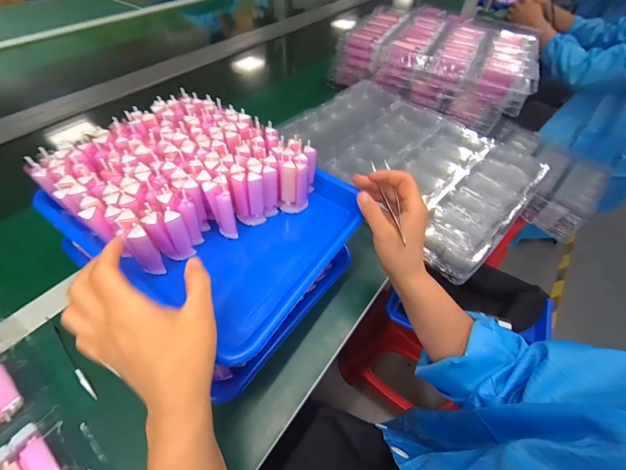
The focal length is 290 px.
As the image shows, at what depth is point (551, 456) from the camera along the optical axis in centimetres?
20.0

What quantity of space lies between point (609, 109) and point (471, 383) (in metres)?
1.17

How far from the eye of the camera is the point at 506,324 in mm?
604

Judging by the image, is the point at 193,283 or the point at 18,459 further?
the point at 18,459

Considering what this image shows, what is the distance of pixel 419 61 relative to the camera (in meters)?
0.62

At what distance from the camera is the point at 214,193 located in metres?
0.29

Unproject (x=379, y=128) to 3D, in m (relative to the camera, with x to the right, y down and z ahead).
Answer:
(0.134, -0.212, 0.583)

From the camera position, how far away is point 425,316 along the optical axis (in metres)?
0.32

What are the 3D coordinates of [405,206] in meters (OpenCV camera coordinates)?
(0.100, -0.031, 0.316)

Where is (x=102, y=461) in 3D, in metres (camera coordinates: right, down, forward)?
(-0.195, 0.210, 0.270)

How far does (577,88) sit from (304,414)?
4.250 ft

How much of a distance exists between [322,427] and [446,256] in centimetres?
28.8

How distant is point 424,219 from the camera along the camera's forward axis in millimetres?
316

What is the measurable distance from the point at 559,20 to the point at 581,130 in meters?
0.39

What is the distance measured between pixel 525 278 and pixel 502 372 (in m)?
1.60

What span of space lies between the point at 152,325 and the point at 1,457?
0.22 m

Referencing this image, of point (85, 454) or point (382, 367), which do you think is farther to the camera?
point (382, 367)

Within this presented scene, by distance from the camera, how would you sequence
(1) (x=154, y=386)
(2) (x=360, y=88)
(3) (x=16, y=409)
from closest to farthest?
(1) (x=154, y=386) < (3) (x=16, y=409) < (2) (x=360, y=88)

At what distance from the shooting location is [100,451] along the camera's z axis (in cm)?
27.5

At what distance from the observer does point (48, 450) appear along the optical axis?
0.857 ft

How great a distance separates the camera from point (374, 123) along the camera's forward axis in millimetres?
578

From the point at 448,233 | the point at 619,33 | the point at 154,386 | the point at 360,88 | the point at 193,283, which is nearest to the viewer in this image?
the point at 154,386

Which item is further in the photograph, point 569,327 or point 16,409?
point 569,327
